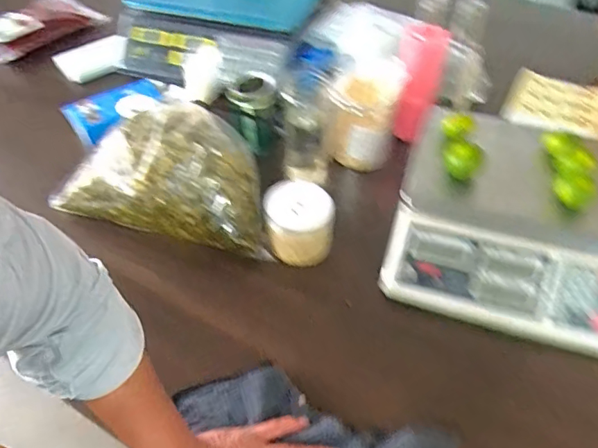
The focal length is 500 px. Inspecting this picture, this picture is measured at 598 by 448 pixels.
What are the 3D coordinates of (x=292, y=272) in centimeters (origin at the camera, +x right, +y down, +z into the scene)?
(-0.9, 6.5, 65.9)

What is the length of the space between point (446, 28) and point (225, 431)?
0.570m

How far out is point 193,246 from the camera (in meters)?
0.662

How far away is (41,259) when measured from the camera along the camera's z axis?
296 millimetres

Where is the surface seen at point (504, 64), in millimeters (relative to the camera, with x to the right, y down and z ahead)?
(515, -400, 1244)

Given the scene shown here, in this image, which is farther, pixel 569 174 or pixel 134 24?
pixel 134 24

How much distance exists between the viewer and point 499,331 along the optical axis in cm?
58.6

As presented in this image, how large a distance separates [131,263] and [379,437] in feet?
1.301

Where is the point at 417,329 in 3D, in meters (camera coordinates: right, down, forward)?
(0.144, 0.128, 0.604)

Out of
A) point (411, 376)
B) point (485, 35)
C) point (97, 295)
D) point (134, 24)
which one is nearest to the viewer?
point (97, 295)

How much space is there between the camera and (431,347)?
59.1 cm

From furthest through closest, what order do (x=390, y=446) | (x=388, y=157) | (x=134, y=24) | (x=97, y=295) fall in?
(x=134, y=24)
(x=388, y=157)
(x=390, y=446)
(x=97, y=295)

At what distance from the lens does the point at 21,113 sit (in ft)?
3.571

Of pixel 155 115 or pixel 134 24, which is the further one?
pixel 134 24

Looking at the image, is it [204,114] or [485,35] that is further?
[485,35]

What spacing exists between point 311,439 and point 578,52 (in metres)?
1.144

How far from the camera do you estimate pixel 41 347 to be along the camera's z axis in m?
0.356

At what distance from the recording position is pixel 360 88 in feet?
2.364

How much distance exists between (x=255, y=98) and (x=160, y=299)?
0.327 meters

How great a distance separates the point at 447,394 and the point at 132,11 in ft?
2.788

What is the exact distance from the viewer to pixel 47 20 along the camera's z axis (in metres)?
1.049

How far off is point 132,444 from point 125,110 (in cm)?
51.6

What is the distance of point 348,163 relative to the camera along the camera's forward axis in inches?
30.26
